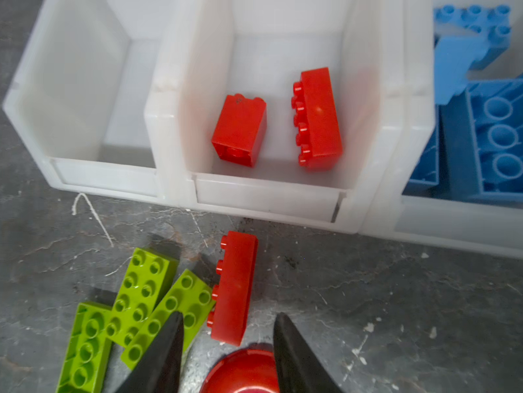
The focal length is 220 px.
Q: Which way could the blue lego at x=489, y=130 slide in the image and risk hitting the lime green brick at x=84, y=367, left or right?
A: Left
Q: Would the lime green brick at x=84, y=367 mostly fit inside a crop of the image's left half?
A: Yes
